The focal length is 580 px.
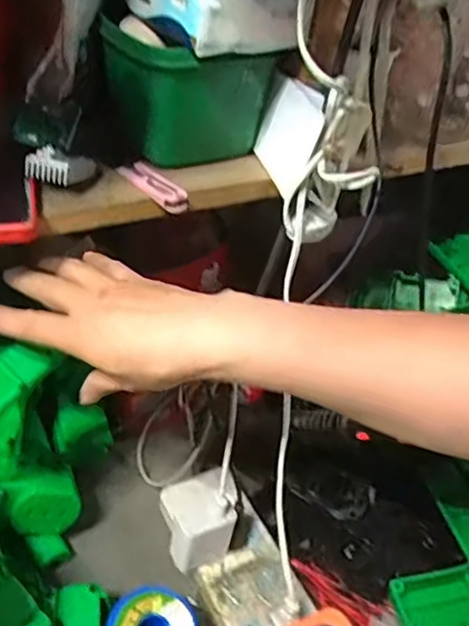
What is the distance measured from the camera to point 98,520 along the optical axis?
538 mm

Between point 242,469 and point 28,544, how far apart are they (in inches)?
8.87

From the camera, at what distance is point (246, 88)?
1.378 ft

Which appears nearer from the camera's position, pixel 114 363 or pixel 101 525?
pixel 114 363

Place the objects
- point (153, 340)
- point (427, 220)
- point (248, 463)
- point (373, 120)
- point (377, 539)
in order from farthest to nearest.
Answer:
point (427, 220) → point (248, 463) → point (377, 539) → point (373, 120) → point (153, 340)

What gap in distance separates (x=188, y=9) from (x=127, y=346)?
21.1cm

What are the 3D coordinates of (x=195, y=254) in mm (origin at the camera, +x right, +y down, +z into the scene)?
(-42, -62, 619)

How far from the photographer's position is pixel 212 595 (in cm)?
47.0

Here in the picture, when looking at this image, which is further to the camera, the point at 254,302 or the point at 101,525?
the point at 101,525

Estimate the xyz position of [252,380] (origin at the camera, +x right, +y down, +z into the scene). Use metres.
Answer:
(0.009, 0.037, 0.318)

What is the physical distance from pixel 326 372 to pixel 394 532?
0.290 m

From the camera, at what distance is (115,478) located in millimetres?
578

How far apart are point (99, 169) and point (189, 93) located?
84 mm

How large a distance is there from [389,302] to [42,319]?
0.455 meters

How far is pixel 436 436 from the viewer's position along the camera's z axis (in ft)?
1.066

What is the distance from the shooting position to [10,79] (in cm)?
44.0

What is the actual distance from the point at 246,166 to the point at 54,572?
1.247ft

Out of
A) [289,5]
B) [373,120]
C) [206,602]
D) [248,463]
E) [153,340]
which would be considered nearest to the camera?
[153,340]

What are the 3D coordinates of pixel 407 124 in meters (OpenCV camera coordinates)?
(0.151, -0.165, 0.529)

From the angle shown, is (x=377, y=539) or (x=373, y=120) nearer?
(x=373, y=120)

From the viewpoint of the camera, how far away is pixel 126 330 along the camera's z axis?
321mm

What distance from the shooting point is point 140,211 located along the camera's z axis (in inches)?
15.70

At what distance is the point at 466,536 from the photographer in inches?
20.60
